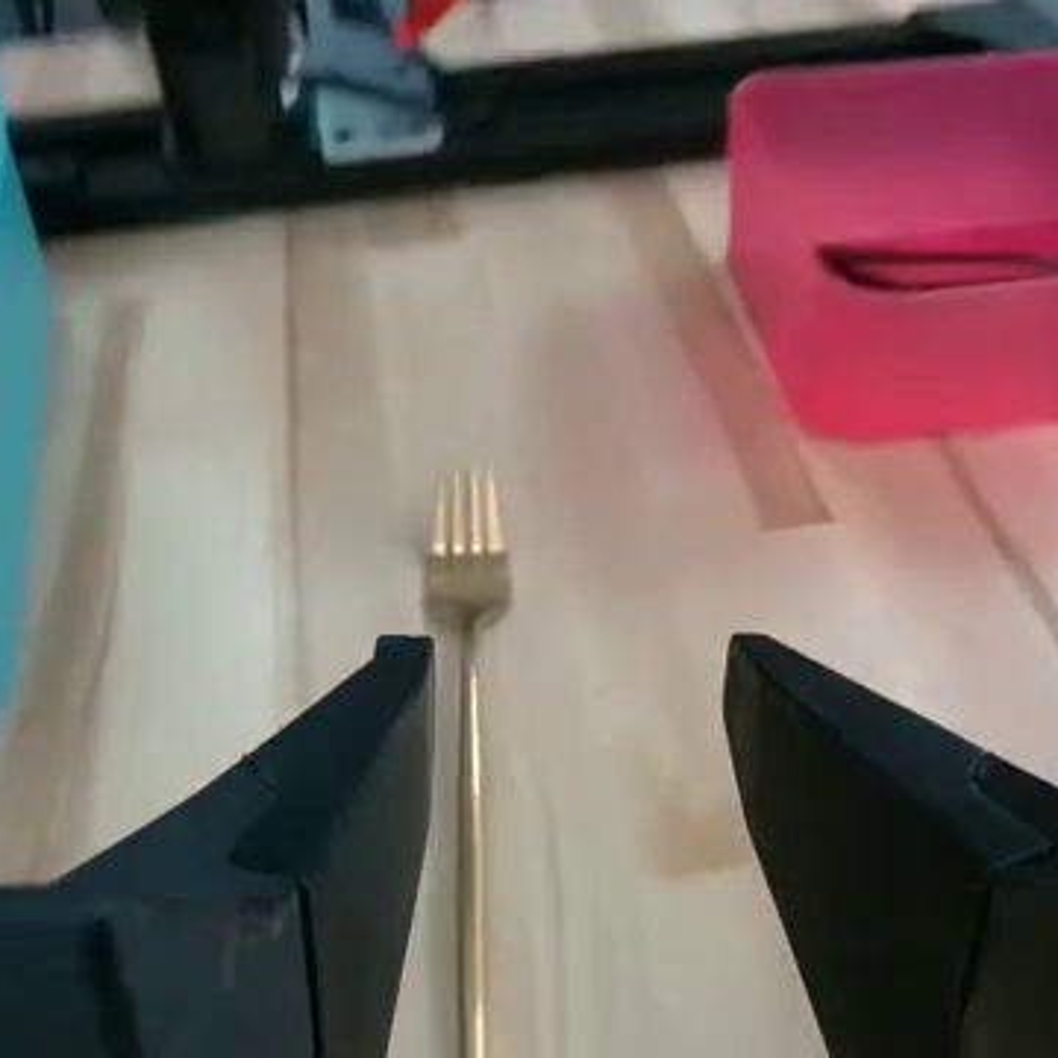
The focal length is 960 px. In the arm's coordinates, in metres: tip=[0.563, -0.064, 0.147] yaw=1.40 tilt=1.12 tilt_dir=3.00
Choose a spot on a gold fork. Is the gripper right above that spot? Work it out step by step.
Gold fork: pixel (465, 662)
Going straight down, the gripper lands at: (589, 1030)
Error right in the image ≈ -0.030 m
Error up in the image ≈ 0.092 m
Image right, in the arm's axes = (cos(yaw), sin(yaw)) = (cos(1.40), sin(1.40)) = (0.170, 0.985)
Image up, in the arm's axes = (-sin(yaw), cos(yaw)) = (-0.985, 0.170)
Move = error right · image right + error up · image up = -0.030 · (0.170, 0.985) + 0.092 · (-0.985, 0.170) = (-0.096, -0.014) m
Goal = tip + move = (0.563, -0.064) + (-0.096, -0.014) = (0.467, -0.078) m
Length of the move = √((-0.096)² + (-0.014)²) = 0.097 m
Lined up (within 0.02 m)? 0.097 ≥ 0.02, so no
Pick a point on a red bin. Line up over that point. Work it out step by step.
Red bin: pixel (1047, 177)
Going straight down, the gripper lands at: (589, 1030)
Error right in the image ≈ 0.199 m
Error up in the image ≈ 0.301 m
Image right, in the arm's axes = (cos(yaw), sin(yaw)) = (cos(1.40), sin(1.40)) = (0.170, 0.985)
Image up, in the arm's axes = (-sin(yaw), cos(yaw)) = (-0.985, 0.170)
Move = error right · image right + error up · image up = 0.199 · (0.170, 0.985) + 0.301 · (-0.985, 0.170) = (-0.263, 0.247) m
Goal = tip + move = (0.563, -0.064) + (-0.263, 0.247) = (0.300, 0.183) m
Length of the move = √((-0.263)² + 0.247²) = 0.361 m
Already lined up (within 0.02 m)? 0.361 ≥ 0.02, so no
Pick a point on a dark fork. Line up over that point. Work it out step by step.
Dark fork: pixel (1018, 260)
Going straight down, the gripper lands at: (589, 1030)
Error right in the image ≈ 0.182 m
Error up in the image ≈ 0.270 m
Image right, in the arm's axes = (cos(yaw), sin(yaw)) = (cos(1.40), sin(1.40)) = (0.170, 0.985)
Image up, in the arm's axes = (-sin(yaw), cos(yaw)) = (-0.985, 0.170)
Move = error right · image right + error up · image up = 0.182 · (0.170, 0.985) + 0.270 · (-0.985, 0.170) = (-0.235, 0.225) m
Goal = tip + move = (0.563, -0.064) + (-0.235, 0.225) = (0.328, 0.161) m
Length of the move = √((-0.235)² + 0.225²) = 0.325 m
Already lined up (within 0.02 m)? 0.325 ≥ 0.02, so no
